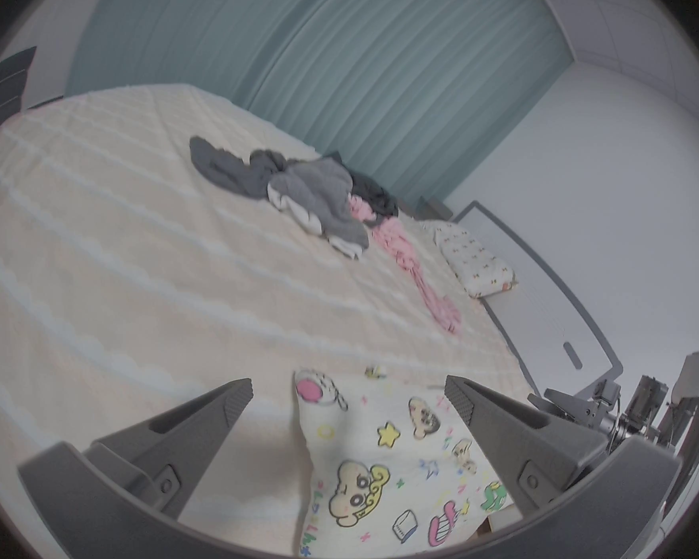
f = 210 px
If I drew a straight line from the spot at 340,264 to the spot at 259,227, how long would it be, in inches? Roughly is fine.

6 in.

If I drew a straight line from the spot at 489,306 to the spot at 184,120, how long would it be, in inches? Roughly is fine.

62 in.

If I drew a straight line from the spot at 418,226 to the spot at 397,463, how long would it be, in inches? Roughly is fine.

53 in.

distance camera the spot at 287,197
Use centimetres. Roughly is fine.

34 cm.

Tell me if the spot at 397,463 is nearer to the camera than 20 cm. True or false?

True.

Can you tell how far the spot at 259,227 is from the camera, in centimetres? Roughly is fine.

29 cm.

